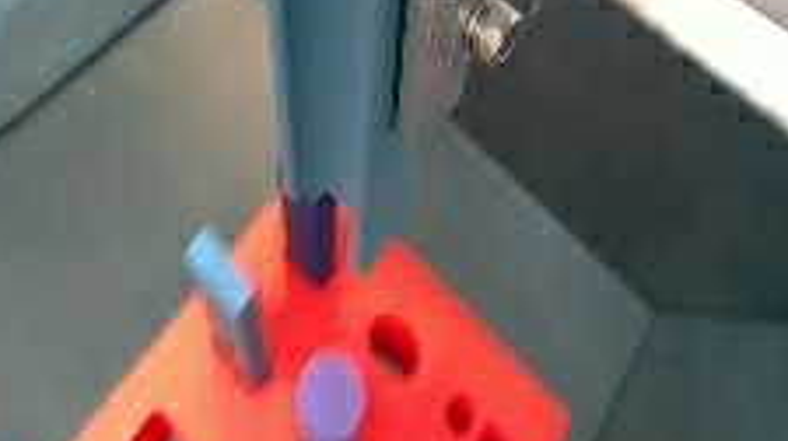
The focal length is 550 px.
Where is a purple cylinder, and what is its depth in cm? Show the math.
Position in the image: (334, 386)
Edge pixels: (299, 420), (362, 420)
Size in pixels = 362 − 299 = 63 px
Physical size ≈ 2.9 cm
Distance from the camera = focal length × physical size ÷ size in pixels = 550 × 2.9 ÷ 63 = 25.3 cm
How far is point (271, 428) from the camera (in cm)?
34.6
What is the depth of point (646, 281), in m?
0.43
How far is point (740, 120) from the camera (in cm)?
34.1
